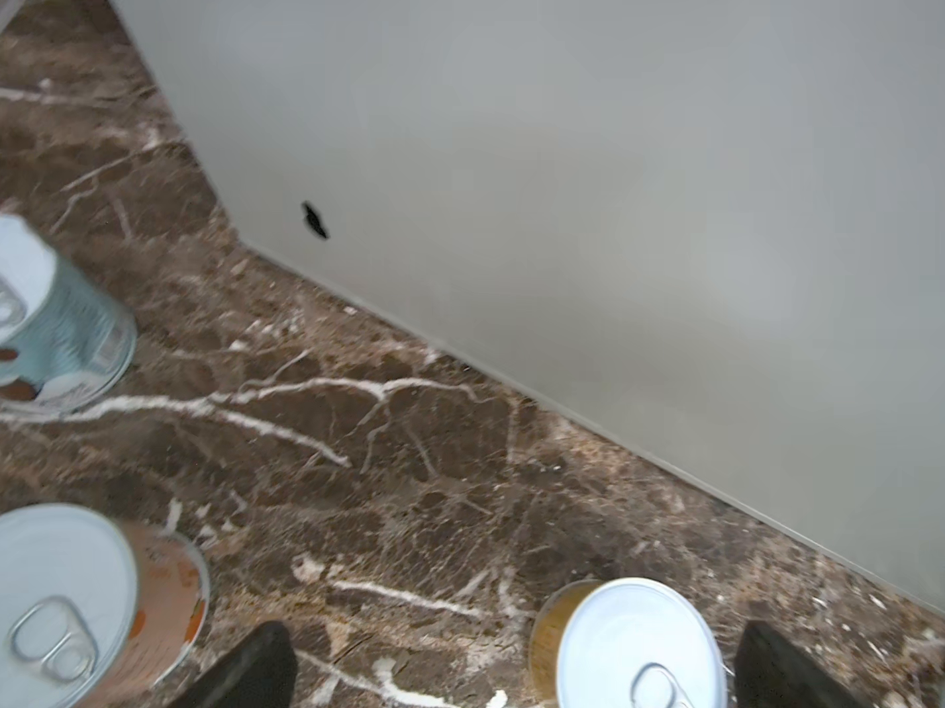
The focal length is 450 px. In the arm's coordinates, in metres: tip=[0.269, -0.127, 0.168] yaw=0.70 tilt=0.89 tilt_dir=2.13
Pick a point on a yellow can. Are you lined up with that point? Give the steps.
Yellow can: at (636, 680)
Going straight down, the gripper lands at: (453, 625)
Offset right in the picture ≈ 0.073 m
Offset up in the picture ≈ -0.019 m
Picture right, in the arm's axes = (cos(yaw), sin(yaw)) = (cos(0.70), sin(0.70)) = (0.765, 0.644)
Picture up, in the arm's axes = (-sin(yaw), cos(yaw)) = (-0.644, 0.765)
Move = offset right * picture right + offset up * picture up = 0.073 * (0.765, 0.644) + (-0.019) * (-0.644, 0.765) = (0.068, 0.032) m
New position = tip + move = (0.269, -0.127) + (0.068, 0.032) = (0.337, -0.095) m
Length of the move = sqrt(0.068^2 + 0.032^2) = 0.075 m
Lined up (within 0.02 m)? 0.075 >= 0.02, so no
